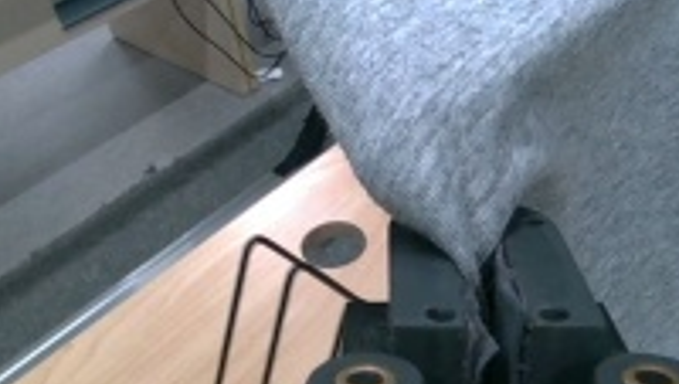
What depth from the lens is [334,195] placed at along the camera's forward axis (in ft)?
1.969

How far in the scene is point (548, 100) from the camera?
102mm

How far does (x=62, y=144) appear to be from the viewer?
1762 mm

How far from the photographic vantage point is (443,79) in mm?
95

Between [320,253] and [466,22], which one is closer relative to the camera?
[466,22]

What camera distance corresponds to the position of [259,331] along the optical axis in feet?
1.651

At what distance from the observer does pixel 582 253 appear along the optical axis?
0.455 feet

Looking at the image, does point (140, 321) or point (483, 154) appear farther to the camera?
point (140, 321)

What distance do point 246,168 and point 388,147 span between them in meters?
1.539

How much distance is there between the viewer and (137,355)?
503mm

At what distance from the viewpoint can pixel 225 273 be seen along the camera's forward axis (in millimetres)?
549

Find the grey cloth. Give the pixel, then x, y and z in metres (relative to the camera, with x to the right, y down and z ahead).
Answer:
(521, 32), at (0.024, -0.021, 0.096)

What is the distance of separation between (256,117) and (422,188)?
1.690m

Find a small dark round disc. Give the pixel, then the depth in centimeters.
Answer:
[331, 239], 56.5 centimeters

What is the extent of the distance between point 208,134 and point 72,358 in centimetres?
125.2

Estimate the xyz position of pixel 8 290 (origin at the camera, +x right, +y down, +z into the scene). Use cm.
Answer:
(-61.9, 18.6, 142.2)

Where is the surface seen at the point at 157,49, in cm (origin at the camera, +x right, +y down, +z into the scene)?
(-47.3, -37.3, 199.0)

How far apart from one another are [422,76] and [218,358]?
0.422 m

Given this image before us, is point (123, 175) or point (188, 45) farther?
point (188, 45)
